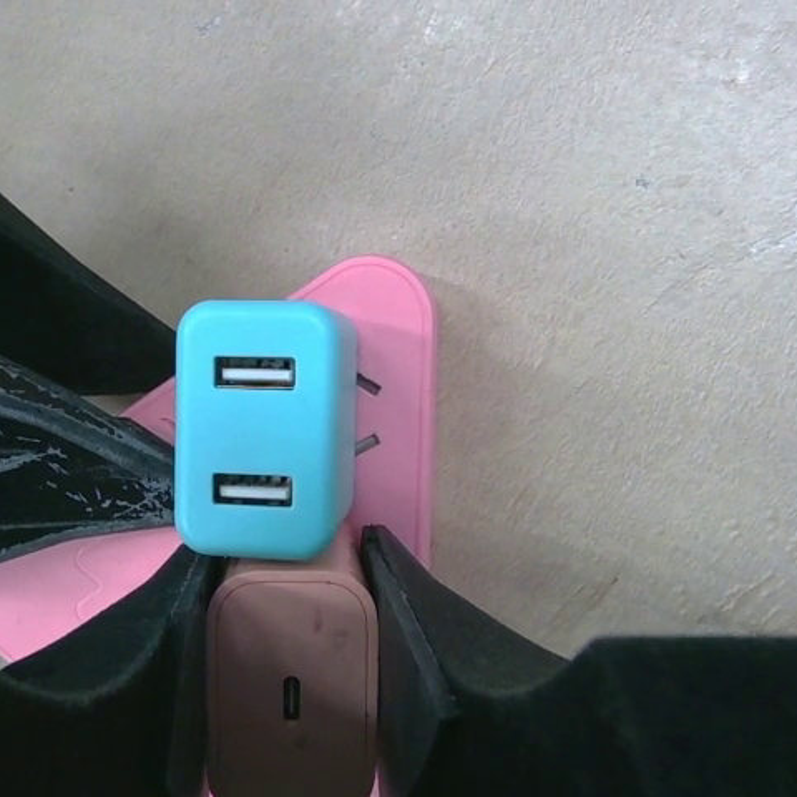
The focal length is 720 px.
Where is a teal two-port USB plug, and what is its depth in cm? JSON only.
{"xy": [264, 429], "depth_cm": 11.0}
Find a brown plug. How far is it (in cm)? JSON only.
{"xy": [291, 689], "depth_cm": 11.4}
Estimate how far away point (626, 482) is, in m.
0.165
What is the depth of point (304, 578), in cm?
11.3
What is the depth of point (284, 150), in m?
0.186
